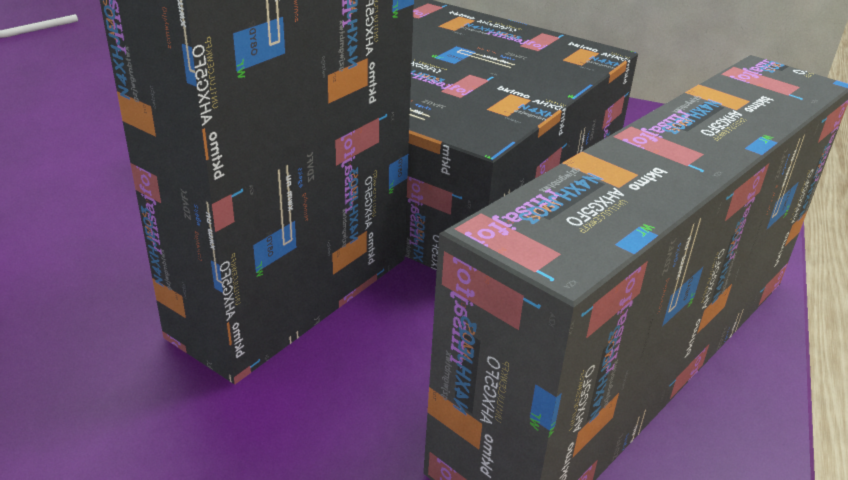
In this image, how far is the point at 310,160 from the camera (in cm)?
26.0

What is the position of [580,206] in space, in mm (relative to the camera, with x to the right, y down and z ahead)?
(41, -9, 205)

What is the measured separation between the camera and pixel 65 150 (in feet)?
1.323

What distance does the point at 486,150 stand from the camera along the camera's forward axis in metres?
0.295

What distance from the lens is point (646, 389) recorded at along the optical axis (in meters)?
0.244

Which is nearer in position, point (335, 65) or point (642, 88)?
point (335, 65)

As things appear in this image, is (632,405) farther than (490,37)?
No

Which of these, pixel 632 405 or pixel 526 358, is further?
pixel 632 405

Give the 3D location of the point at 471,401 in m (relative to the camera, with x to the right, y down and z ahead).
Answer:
(0.013, 0.043, 0.211)

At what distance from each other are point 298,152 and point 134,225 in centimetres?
13.3

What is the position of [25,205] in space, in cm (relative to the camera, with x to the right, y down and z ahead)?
(-18.2, -1.6, 35.9)

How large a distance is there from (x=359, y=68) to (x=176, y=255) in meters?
0.086

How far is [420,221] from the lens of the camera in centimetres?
32.4

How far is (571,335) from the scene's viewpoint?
178mm

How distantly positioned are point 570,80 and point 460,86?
0.051 m

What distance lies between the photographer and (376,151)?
289mm

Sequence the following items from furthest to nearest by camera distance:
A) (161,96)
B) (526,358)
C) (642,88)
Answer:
1. (642,88)
2. (161,96)
3. (526,358)

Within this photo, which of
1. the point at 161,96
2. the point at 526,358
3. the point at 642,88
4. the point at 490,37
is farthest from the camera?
the point at 642,88

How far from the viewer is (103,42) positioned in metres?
0.527

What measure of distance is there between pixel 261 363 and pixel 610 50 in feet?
0.752

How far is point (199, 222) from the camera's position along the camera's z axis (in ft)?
0.783

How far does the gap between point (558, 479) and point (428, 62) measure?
212 mm

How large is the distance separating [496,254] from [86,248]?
0.219 meters
